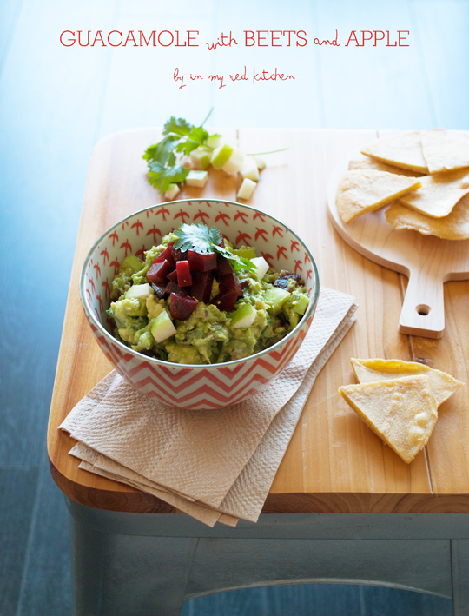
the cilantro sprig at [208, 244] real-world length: 5.4 centimeters
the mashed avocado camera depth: 52.6 centimeters
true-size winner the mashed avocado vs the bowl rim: The bowl rim
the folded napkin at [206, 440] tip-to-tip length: 19.2 centimeters
